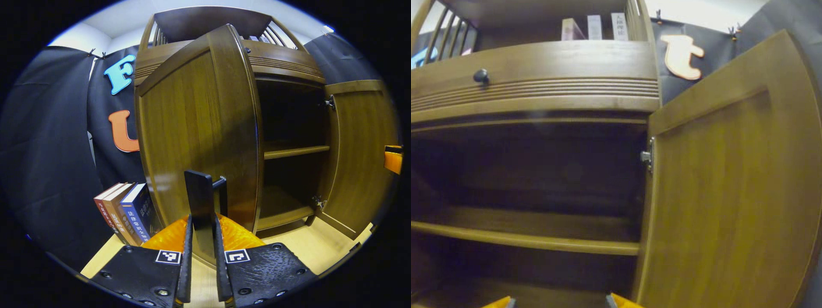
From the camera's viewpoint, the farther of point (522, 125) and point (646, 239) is point (522, 125).
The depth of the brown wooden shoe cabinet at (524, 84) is 0.387 meters.
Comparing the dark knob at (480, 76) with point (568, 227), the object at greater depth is point (568, 227).
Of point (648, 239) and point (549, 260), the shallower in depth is point (648, 239).
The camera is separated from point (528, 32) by 0.916 meters.
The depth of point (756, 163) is 0.142 meters.
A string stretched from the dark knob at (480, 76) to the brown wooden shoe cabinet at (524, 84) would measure 0.082 meters.
